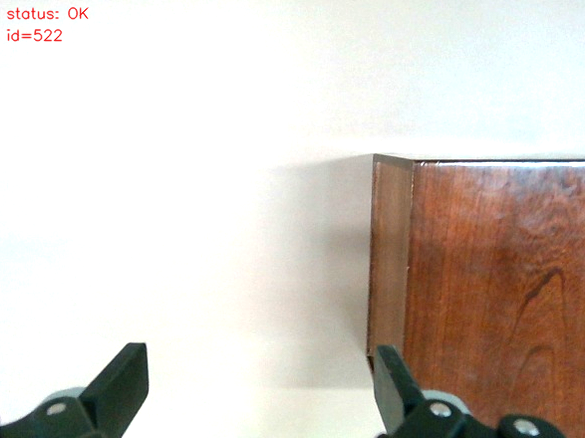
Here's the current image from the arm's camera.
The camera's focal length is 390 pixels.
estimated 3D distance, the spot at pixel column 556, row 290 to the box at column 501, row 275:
0.062 metres
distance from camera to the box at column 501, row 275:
0.414 metres
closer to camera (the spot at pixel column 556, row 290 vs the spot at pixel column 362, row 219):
The spot at pixel column 556, row 290
